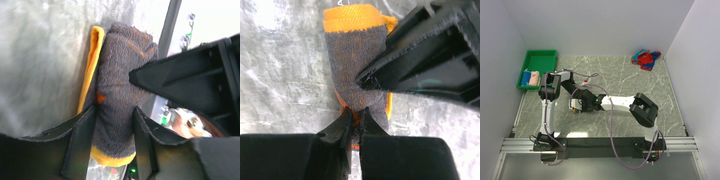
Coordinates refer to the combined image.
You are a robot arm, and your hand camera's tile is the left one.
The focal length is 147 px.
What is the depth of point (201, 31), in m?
1.003
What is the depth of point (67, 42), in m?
0.103
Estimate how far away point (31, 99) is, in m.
0.090
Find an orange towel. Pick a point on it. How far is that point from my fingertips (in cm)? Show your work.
Where the fingertips would meet: pixel (113, 108), depth ≈ 14.9 cm
Orange towel: pixel (116, 75), depth ≈ 12.5 cm
Ahead = object depth - fingertip depth = 12.5 - 14.9 = -2.4 cm
Right of the fingertips ≈ 0.3 cm
Down from the fingertips ≈ -3.1 cm
Distance = √(ahead² + right² + down²) = √((-2.4)² + 0.3² + (-3.1)²) = 3.9 cm
